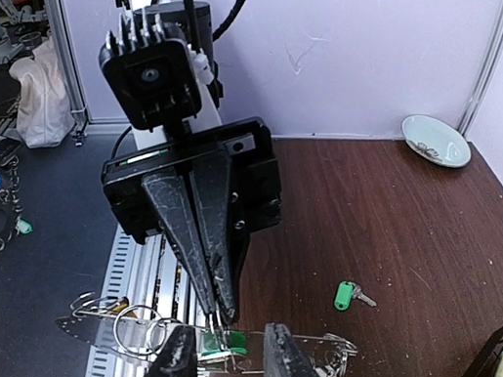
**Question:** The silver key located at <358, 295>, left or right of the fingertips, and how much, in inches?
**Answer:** 7.9 inches right.

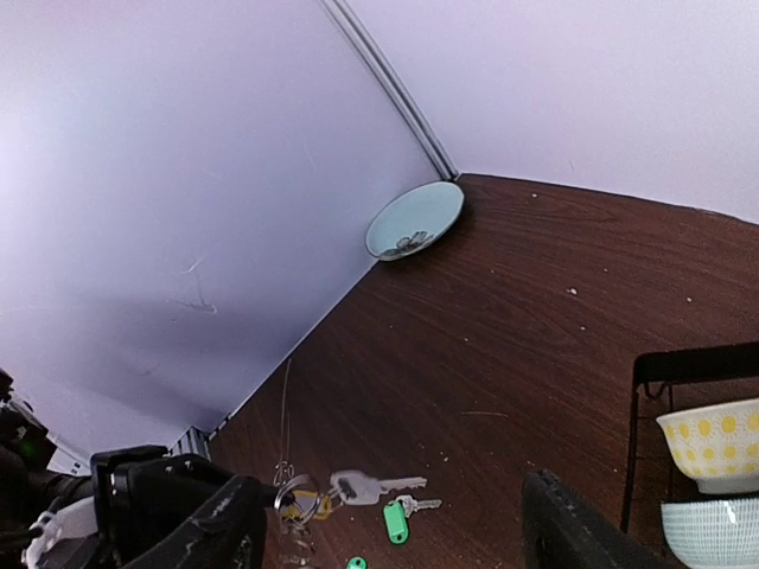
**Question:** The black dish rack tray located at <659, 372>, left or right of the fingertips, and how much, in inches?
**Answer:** 8.6 inches right.

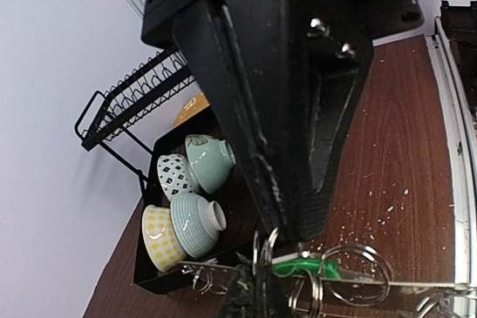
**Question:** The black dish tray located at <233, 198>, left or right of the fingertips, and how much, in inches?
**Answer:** 1.7 inches left.

